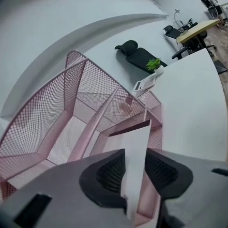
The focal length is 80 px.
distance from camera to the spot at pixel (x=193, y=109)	13.4 centimeters.
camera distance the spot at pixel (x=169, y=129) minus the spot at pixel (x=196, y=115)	5.4 centimeters.
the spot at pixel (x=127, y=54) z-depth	62.6 centimeters.
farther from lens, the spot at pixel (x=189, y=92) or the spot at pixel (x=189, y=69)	The spot at pixel (x=189, y=69).
